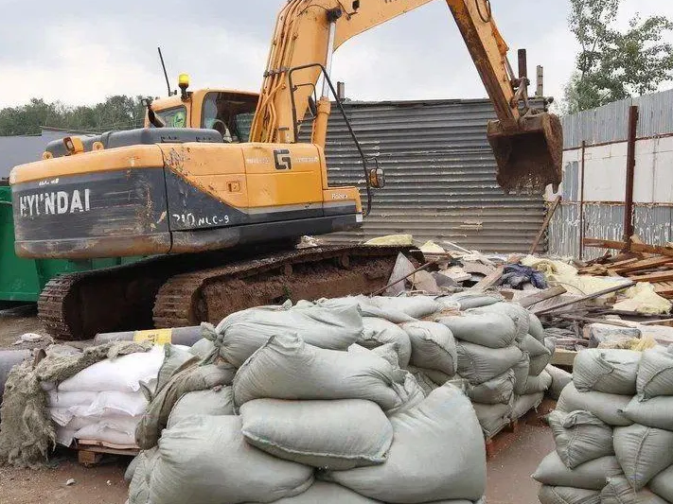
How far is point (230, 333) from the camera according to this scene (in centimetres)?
302

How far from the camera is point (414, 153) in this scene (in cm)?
1687

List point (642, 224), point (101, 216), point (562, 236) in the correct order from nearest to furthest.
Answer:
point (101, 216) < point (642, 224) < point (562, 236)

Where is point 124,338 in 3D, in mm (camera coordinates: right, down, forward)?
(-1444, 592, 5274)

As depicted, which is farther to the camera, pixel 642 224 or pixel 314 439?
pixel 642 224

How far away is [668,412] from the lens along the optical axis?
3.05m

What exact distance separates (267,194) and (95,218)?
152cm

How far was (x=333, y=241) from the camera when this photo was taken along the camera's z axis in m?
16.4

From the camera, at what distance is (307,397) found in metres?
2.61

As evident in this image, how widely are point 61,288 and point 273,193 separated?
6.85 feet

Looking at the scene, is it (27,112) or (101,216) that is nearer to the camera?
(101,216)

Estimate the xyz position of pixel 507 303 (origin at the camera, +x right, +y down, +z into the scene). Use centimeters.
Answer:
(105, 31, 488)

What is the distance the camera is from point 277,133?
7.37m

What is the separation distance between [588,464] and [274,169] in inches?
171

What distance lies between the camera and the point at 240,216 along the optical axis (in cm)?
662

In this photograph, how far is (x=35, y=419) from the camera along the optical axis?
4.29 m

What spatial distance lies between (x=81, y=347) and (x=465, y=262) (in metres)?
5.52

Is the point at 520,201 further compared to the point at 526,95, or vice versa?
the point at 520,201

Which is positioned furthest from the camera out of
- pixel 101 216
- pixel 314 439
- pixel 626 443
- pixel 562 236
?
pixel 562 236

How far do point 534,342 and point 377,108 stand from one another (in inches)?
497

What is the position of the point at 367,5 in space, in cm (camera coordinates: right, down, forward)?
(32, -256, 816)

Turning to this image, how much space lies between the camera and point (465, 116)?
16.6 meters

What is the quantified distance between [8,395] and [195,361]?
61.4 inches
